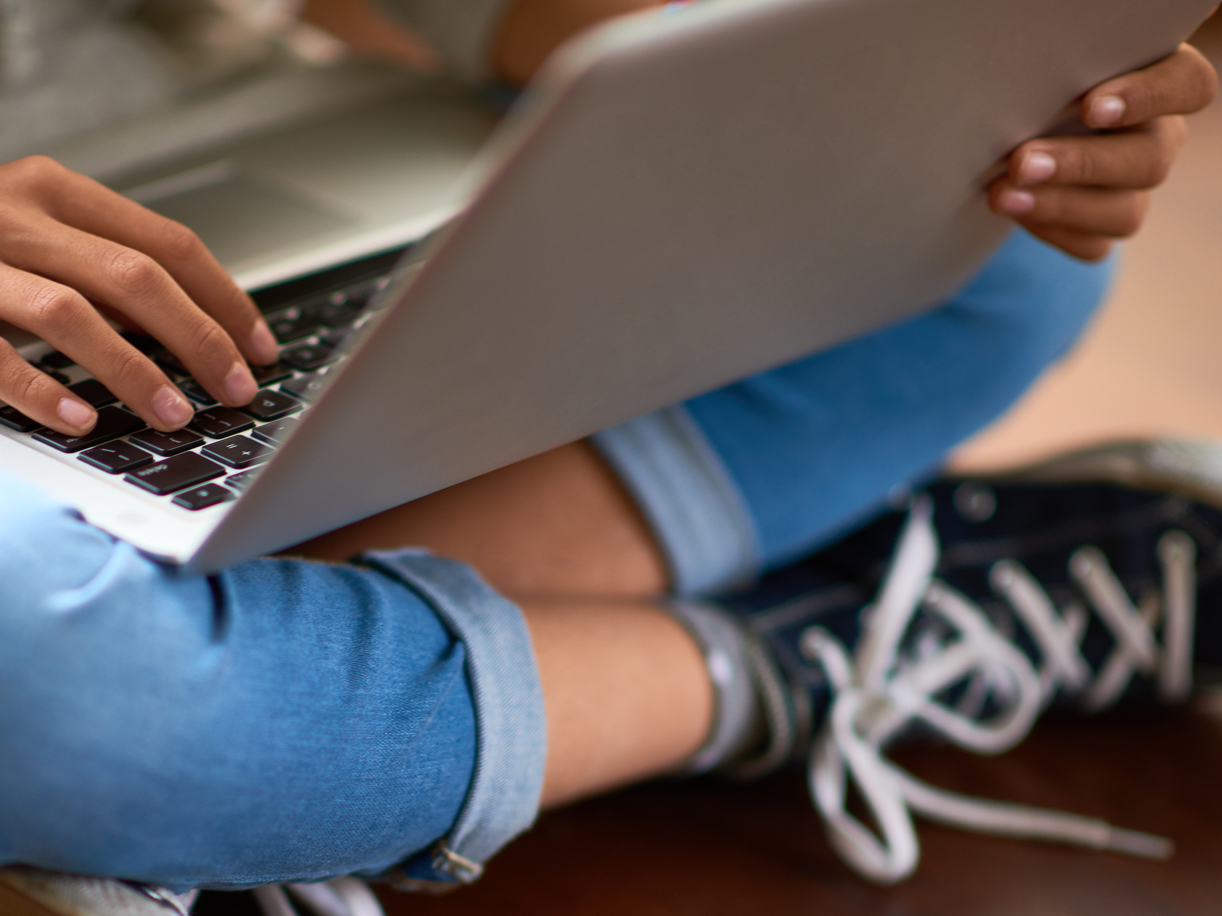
So how far away from us is the tied shoelace bow located at (984, 687) in this picture? Roughly is fine. Don't use digits. -> Seven hundred ninety-two millimetres.
Edge to edge, how wide is the tied shoelace bow located at (984, 687)? Roughly is fine. Don't use digits. -> One hundred thirty-three millimetres.
Estimate the distance from the camera to the rolled denim cuff located at (493, 715). Roughly is fine. Don't use digits. -> Six hundred forty-two millimetres.
Estimate the camera's range to the laptop keyboard. Roughly is fine. Don't use digits. -> Six hundred thirteen millimetres.
